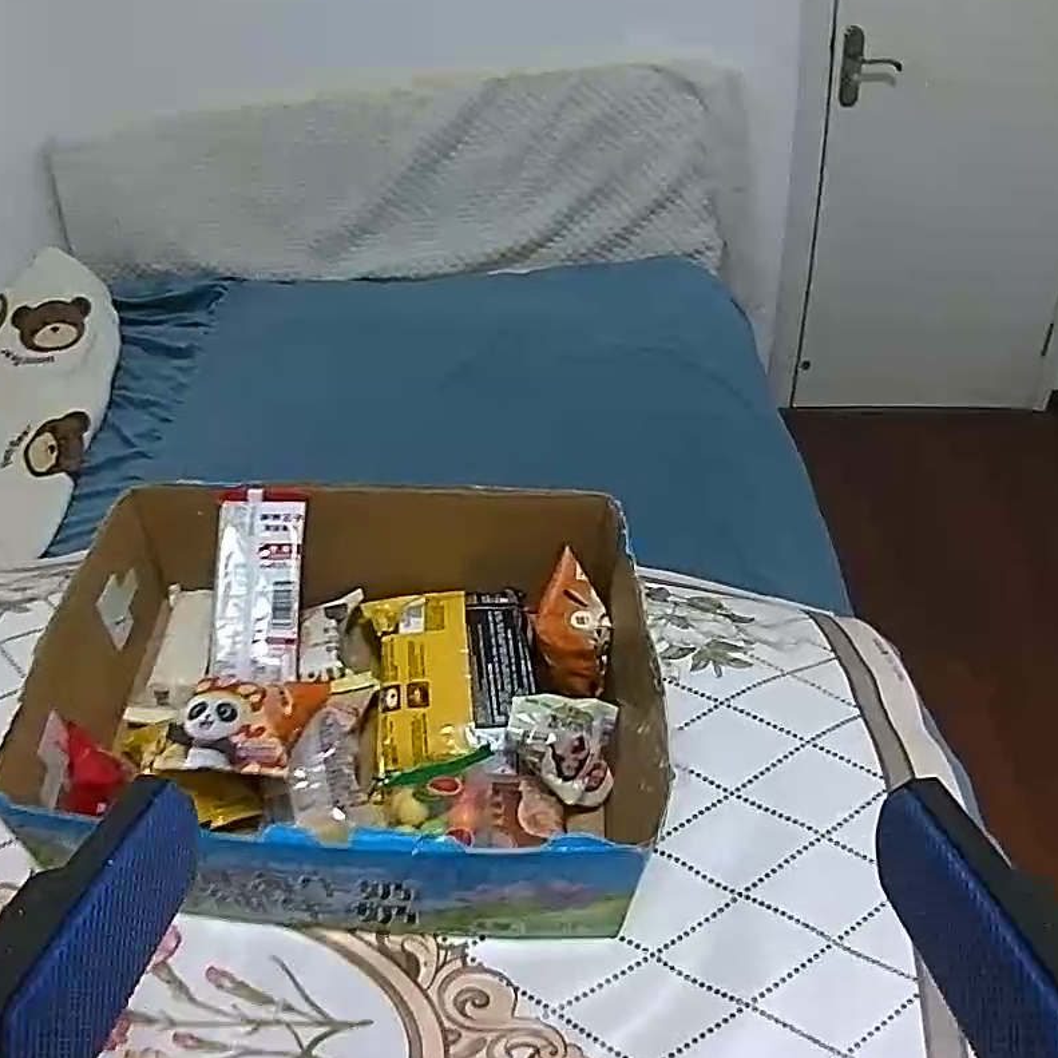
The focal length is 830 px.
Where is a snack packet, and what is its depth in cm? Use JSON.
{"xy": [261, 529], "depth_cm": 51.2}
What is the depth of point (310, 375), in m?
1.433
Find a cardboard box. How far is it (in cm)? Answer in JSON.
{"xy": [380, 541], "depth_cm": 56.6}
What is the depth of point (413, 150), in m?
1.604
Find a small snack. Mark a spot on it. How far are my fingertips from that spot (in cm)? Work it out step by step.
Where the fingertips would meet: at (555, 773), depth: about 12.9 cm
Small snack: at (558, 734), depth: about 46.6 cm
Ahead = object depth - fingertip depth = 46.6 - 12.9 = 33.7 cm
Right of the fingertips: about 0.4 cm
Down from the fingertips: about 7.2 cm
Total distance = sqrt(ahead^2 + right^2 + down^2) = sqrt(33.7^2 + 0.4^2 + 7.2^2) = 34.5 cm
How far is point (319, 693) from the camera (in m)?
0.481
